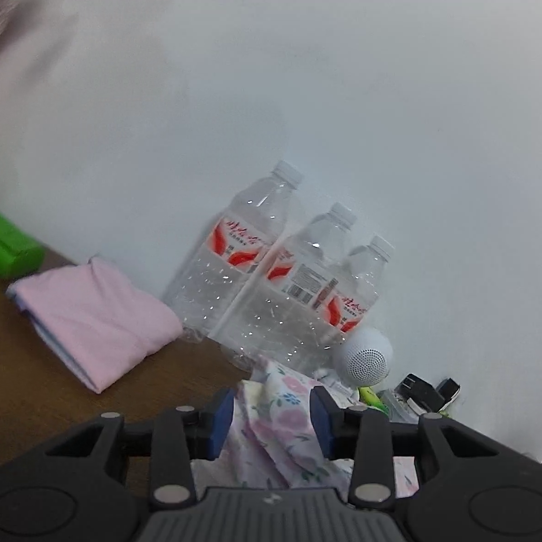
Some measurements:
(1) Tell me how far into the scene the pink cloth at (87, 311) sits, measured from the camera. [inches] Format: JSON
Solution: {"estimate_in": 10.2}
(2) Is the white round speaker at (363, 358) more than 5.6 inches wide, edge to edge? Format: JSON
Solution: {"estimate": false}
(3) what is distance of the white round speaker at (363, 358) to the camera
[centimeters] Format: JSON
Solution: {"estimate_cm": 41.1}
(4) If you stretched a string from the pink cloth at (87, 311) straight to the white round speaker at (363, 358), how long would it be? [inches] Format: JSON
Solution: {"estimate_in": 12.3}
